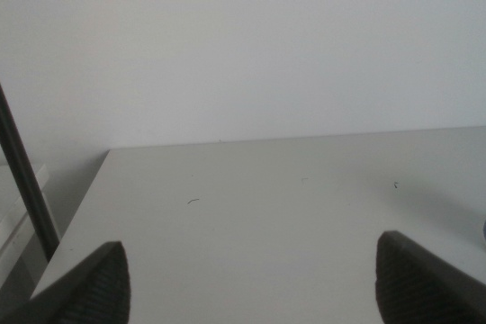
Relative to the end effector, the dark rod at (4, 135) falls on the left.
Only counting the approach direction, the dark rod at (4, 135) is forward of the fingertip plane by 10 in.
